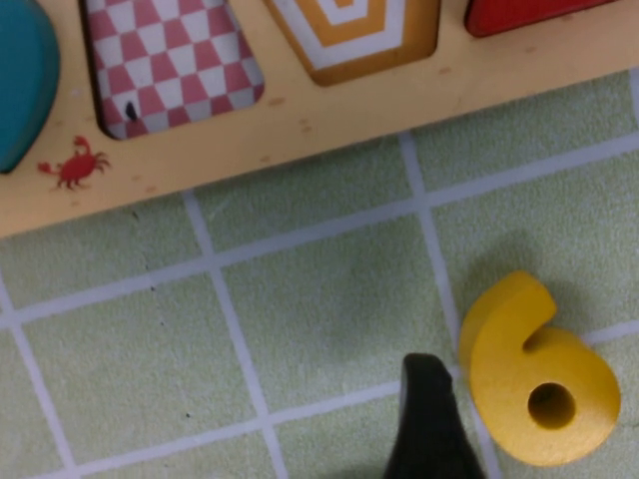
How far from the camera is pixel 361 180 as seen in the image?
13.1 centimetres

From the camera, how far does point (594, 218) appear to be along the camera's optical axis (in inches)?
5.16

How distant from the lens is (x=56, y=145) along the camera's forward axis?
0.124 metres

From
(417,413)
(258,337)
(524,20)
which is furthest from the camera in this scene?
(258,337)

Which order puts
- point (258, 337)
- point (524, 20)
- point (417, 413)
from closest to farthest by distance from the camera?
point (417, 413) → point (524, 20) → point (258, 337)

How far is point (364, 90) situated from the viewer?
0.121m

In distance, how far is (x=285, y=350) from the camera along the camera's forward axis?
0.138m

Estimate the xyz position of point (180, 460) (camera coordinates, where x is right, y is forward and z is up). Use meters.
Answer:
(-0.033, 0.143, -0.050)

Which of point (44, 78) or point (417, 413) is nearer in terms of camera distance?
point (417, 413)

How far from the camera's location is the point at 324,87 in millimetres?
122

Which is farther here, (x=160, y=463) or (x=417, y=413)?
(x=160, y=463)

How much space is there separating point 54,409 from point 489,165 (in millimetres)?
113

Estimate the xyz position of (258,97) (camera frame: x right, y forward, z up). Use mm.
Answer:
(-13, 125, 31)

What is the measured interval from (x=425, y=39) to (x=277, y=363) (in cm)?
7.7

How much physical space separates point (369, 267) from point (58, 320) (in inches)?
2.80

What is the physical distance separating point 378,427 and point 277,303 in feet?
0.122

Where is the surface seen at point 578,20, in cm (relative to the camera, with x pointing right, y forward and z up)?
(4.9, 11.8, 4.3)

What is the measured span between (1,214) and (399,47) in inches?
3.48

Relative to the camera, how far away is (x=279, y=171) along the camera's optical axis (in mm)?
131

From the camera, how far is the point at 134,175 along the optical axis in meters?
0.125

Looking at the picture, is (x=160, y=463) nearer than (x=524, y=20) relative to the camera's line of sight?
No

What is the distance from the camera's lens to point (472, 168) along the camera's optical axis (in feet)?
0.426

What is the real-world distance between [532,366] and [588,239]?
31 mm
